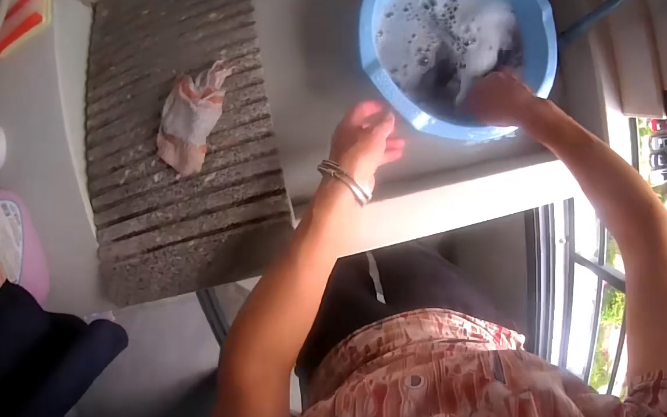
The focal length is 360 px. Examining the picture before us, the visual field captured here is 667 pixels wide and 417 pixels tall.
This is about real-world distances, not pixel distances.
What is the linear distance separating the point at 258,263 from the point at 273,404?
17.7cm

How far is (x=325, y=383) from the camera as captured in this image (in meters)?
0.382

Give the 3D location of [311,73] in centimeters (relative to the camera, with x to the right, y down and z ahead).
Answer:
(-3.5, -20.1, 50.7)

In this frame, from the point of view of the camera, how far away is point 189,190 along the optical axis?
0.409 meters

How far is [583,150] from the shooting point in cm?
29.8

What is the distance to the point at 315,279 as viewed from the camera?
32.9 centimetres

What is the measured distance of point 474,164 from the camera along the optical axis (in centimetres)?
51.2

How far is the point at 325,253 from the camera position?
1.092 feet

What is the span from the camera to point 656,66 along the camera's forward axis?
0.296 m

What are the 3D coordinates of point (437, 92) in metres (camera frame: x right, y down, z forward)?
(0.142, -0.162, 0.465)

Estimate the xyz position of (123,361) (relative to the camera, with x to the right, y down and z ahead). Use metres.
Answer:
(-0.999, 0.685, 1.350)

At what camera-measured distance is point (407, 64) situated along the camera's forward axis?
1.540 feet

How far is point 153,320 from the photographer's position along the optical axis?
1.356 meters
